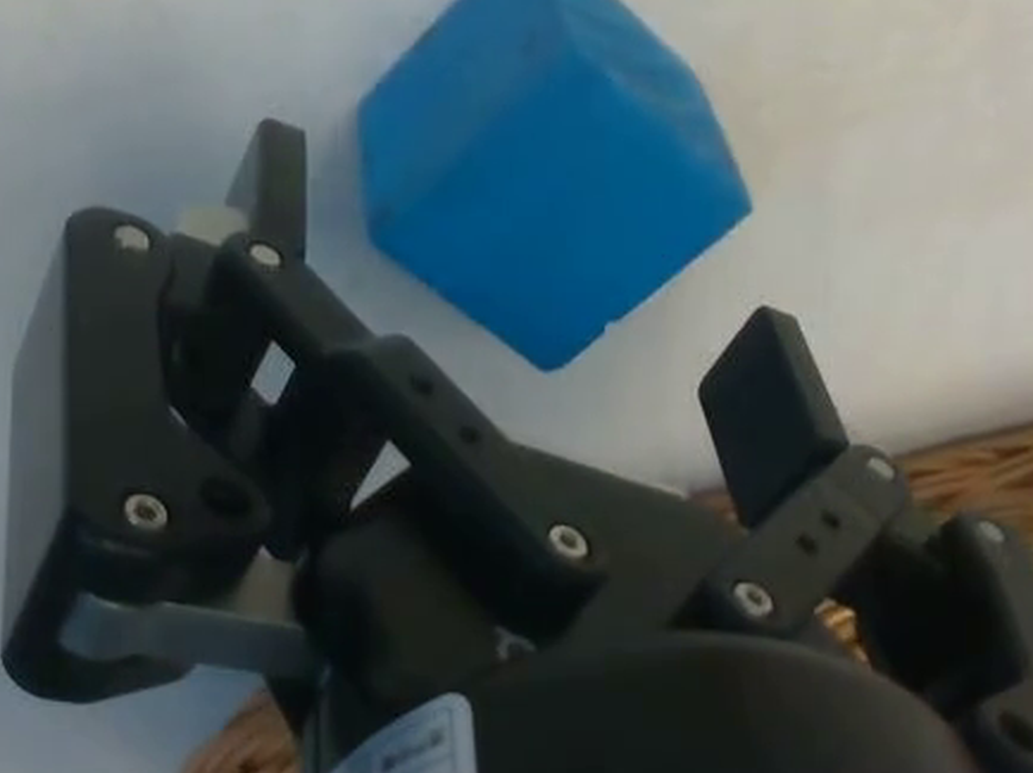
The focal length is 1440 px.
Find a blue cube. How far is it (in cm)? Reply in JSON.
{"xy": [553, 170], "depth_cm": 23.9}
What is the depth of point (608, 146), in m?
0.235
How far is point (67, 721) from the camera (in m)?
0.420
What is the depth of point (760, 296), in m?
0.324
